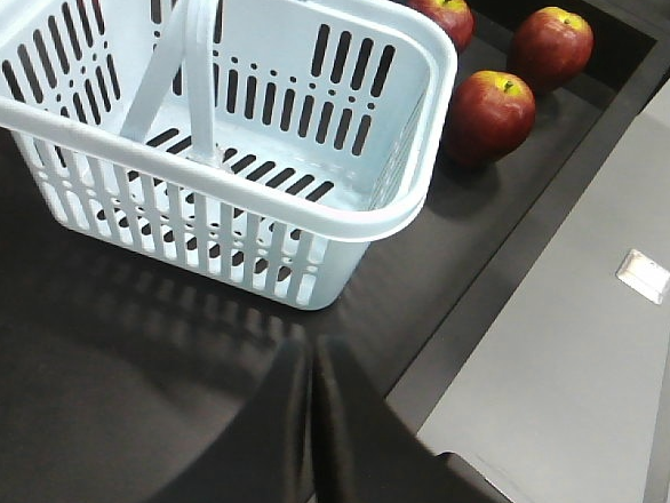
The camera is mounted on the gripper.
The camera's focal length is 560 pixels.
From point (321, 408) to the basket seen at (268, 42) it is 0.378 m.
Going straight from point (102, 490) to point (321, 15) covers 0.334 m.
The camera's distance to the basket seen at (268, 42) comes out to 0.419 m.
